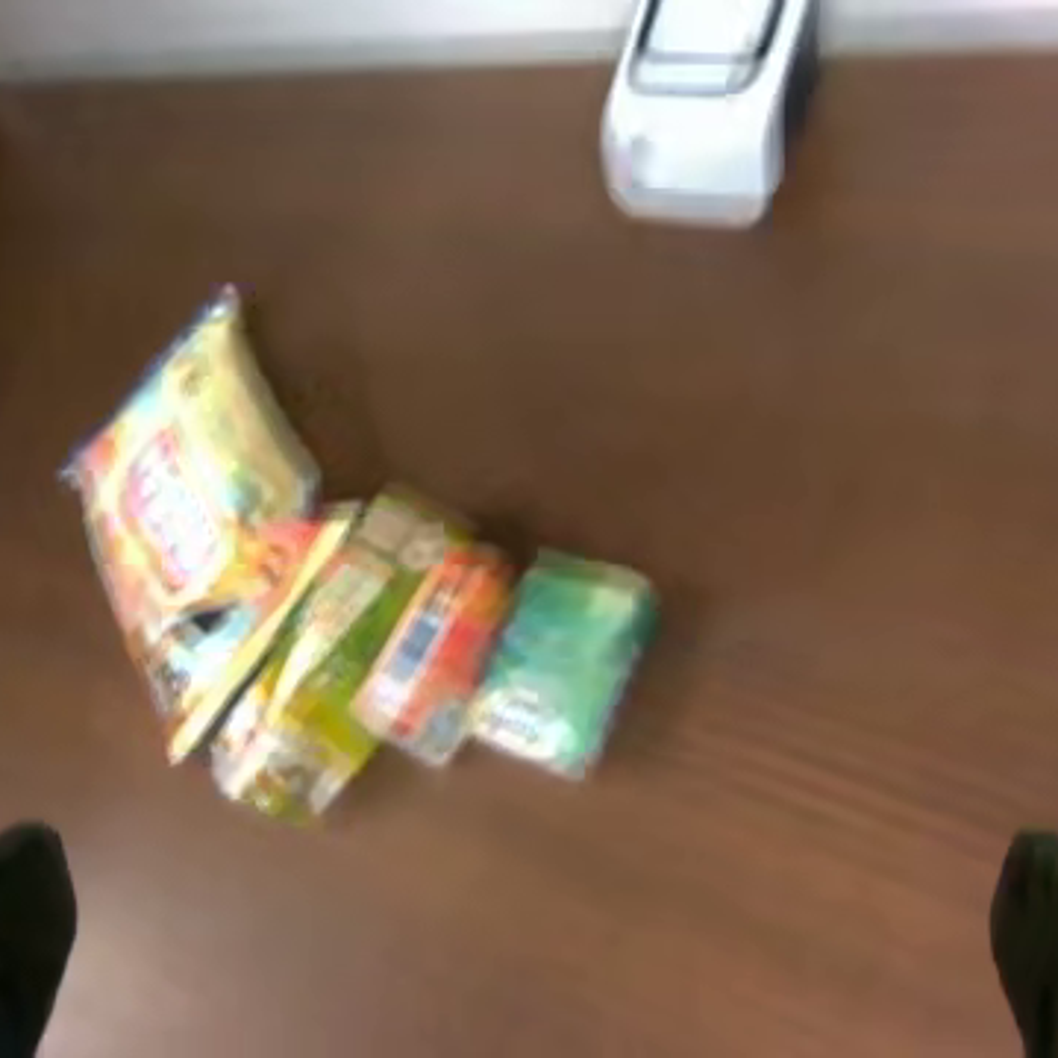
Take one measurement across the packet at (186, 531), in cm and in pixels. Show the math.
Physical size ≈ 11.8 cm
Endpoints: (99, 564), (316, 482)
Size in the image = sqrt((316 - 99)^2 + (564 - 482)^2) = 232 px
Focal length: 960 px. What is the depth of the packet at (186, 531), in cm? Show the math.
Distance = focal length * physical size / size in the image = 960 * 11.8 / 232 = 48.8 cm
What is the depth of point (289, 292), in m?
0.60
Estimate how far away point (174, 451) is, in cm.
48.2
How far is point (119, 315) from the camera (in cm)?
65.3
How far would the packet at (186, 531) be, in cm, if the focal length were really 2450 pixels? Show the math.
Distance = focal length * physical size / size in the image = 2450 * 11.8 / 232 = 124.6 cm
